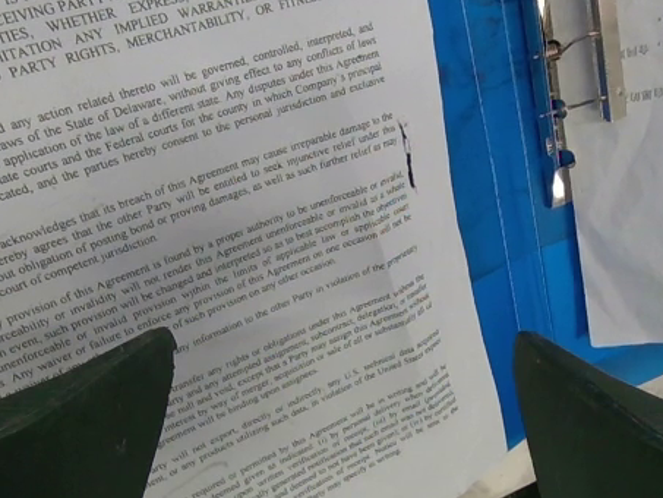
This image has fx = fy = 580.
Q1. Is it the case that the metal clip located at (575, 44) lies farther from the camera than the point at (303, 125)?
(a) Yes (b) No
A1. a

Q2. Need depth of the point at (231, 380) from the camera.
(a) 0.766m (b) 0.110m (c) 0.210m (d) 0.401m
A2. c

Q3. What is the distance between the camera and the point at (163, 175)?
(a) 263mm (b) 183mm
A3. b

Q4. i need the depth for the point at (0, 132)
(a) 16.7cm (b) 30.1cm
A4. a

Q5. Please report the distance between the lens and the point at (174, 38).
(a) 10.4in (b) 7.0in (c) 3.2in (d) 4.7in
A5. b

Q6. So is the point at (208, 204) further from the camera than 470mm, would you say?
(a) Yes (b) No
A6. b

